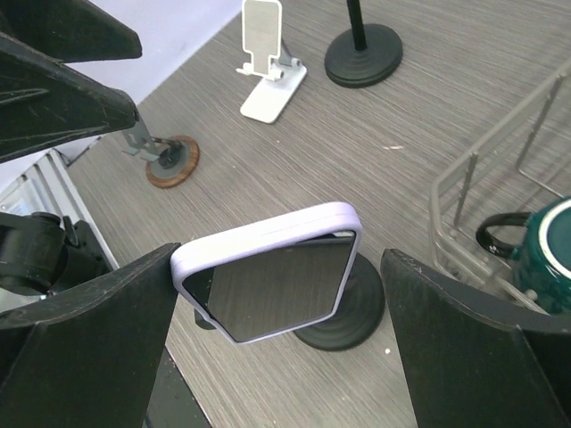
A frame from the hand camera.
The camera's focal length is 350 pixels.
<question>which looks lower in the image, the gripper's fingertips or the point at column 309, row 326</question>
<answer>The point at column 309, row 326 is lower in the image.</answer>
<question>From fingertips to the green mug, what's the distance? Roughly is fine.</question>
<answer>Distance from the fingertips to the green mug: 190 mm.</answer>
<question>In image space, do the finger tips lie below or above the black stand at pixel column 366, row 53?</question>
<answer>In the camera image, the finger tips are below the black stand at pixel column 366, row 53.</answer>
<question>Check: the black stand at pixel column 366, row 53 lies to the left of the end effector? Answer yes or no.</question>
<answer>No.</answer>
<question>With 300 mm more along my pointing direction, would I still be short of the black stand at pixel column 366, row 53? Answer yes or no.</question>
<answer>Yes.</answer>
